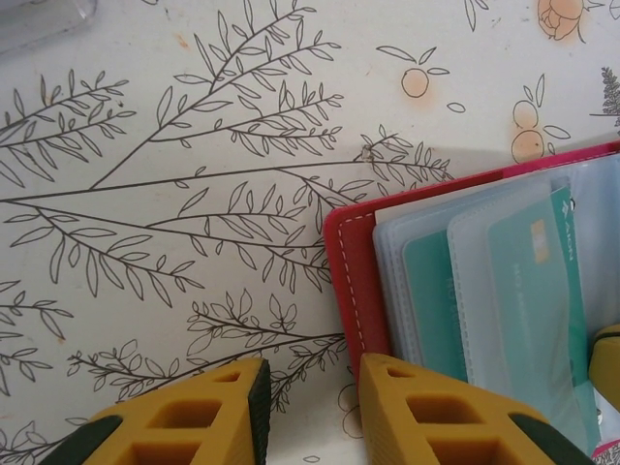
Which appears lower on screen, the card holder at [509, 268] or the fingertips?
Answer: The fingertips
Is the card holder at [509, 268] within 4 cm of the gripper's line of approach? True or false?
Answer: False
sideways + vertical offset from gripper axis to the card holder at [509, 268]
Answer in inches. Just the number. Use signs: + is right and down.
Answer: 1.9, -0.9
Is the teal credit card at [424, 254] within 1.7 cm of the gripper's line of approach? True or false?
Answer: False
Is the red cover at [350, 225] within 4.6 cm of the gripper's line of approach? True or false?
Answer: True
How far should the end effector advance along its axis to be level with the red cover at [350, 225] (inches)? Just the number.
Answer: 0.8
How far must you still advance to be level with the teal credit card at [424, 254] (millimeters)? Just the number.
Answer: 10
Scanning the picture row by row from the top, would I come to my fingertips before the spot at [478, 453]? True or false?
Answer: True
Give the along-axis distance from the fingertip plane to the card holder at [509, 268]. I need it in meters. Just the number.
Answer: 0.014
